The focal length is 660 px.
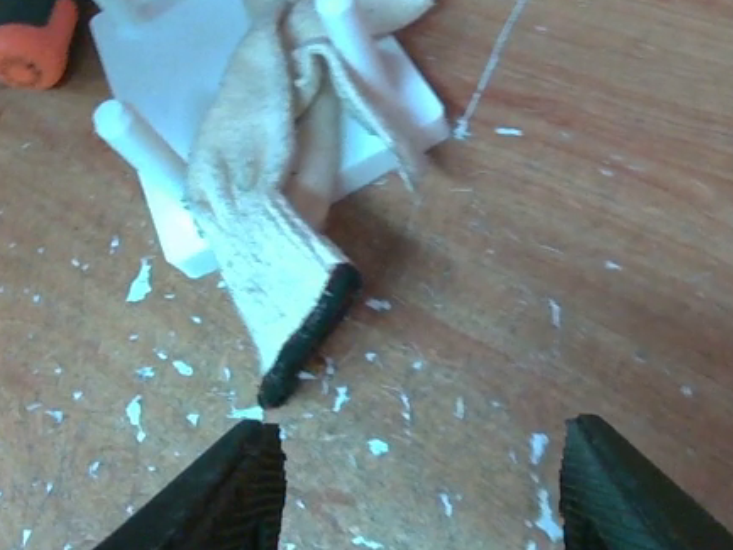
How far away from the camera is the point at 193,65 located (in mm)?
293

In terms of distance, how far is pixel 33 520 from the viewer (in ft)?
0.80

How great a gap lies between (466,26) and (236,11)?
0.11 metres

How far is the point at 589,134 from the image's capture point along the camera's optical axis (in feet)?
0.79

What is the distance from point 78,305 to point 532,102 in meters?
0.20

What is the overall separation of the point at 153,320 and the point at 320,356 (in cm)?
7.2

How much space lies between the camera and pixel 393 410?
22.3 centimetres

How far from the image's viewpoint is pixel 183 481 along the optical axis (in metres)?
0.08

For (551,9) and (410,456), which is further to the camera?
(551,9)

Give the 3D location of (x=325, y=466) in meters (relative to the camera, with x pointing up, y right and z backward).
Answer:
(-0.062, -0.013, -0.222)

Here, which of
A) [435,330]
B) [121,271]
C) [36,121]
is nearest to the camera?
[435,330]

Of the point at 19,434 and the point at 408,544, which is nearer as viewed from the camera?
the point at 408,544

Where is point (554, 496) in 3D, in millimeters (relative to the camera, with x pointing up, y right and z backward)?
(-66, 57, -199)

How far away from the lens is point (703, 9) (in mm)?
249

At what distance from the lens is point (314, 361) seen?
23.8 cm

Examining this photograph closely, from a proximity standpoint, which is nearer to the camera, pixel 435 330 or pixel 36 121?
pixel 435 330

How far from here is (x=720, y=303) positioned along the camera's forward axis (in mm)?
205

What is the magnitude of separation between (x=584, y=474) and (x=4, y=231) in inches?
11.63

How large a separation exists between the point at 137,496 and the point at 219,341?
5.8 cm

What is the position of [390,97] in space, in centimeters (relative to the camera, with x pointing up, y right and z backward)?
(6.7, 0.9, -24.3)

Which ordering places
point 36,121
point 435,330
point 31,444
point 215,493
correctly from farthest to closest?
1. point 36,121
2. point 31,444
3. point 435,330
4. point 215,493

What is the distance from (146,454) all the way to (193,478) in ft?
0.59

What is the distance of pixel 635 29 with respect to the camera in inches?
10.01
